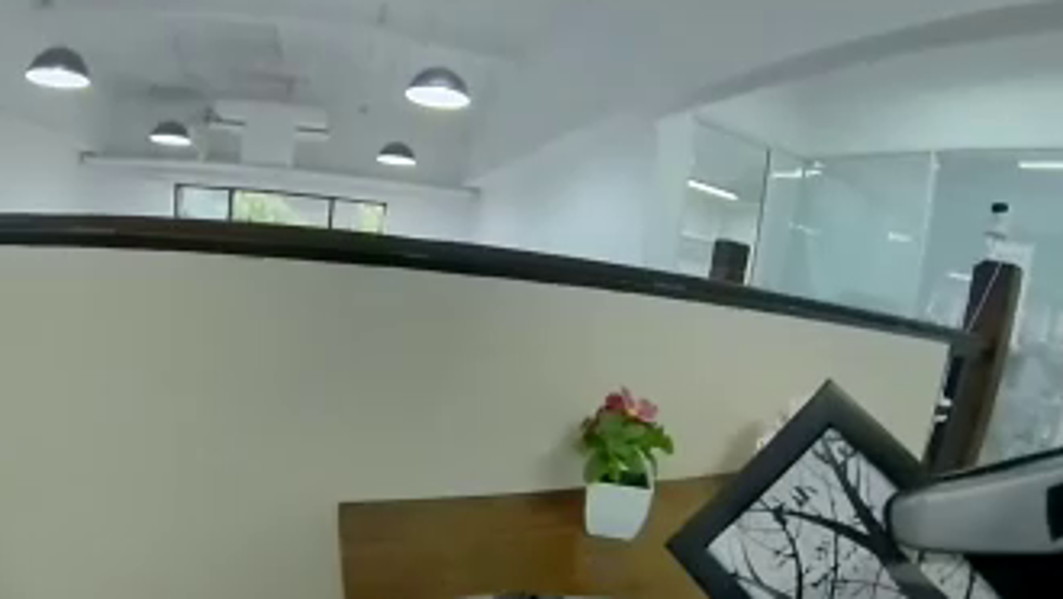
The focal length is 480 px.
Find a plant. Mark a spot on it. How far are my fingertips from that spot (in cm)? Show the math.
Where the fingertips would meet: at (551, 585), depth: about 11.0 cm
Plant: at (623, 436), depth: about 48.3 cm
Forward = object depth - fingertip depth = 48.3 - 11.0 = 37.3 cm
Right of the fingertips: about 9.9 cm
Down from the fingertips: about 2.1 cm
Distance = sqrt(forward^2 + right^2 + down^2) = sqrt(37.3^2 + 9.9^2 + 2.1^2) = 38.6 cm
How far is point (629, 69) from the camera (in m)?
3.165
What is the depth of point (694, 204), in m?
3.778
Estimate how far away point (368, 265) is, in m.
0.465
